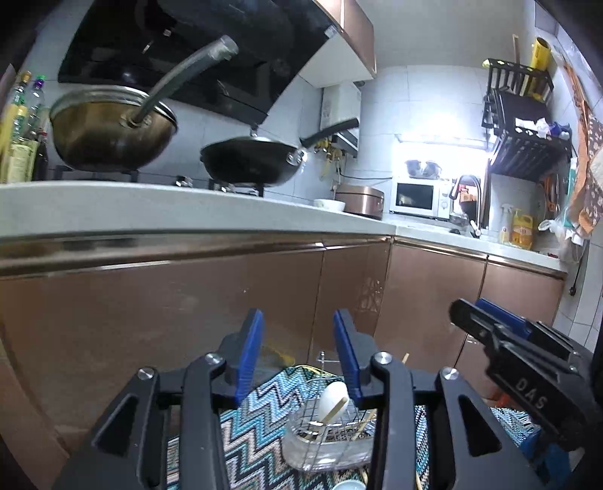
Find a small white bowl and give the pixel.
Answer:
[347,484]

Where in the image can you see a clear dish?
(332, 434)

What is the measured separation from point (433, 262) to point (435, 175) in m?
0.758

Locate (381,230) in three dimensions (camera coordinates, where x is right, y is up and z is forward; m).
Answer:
(0.295, 0.083, 0.782)

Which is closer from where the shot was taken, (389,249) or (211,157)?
(211,157)

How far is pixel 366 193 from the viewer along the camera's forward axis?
1.310 metres

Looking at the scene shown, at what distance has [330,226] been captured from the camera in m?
0.482

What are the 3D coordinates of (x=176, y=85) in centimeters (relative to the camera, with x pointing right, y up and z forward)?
(-17.3, 24.0, 23.0)

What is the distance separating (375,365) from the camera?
3.09 inches

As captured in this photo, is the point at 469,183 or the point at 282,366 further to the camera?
the point at 469,183

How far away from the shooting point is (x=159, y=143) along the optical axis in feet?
1.233

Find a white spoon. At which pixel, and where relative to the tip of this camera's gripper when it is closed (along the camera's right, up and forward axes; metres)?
(332, 400), offset (0.039, -0.133, 0.095)

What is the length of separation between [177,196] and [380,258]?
0.802m

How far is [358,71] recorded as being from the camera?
3.098 feet

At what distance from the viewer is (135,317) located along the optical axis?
20.0cm

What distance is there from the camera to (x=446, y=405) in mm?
54

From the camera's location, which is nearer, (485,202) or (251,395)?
(251,395)

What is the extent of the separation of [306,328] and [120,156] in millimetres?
532

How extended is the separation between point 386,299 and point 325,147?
96.7 centimetres

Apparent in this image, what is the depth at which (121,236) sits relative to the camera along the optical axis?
17.8 centimetres
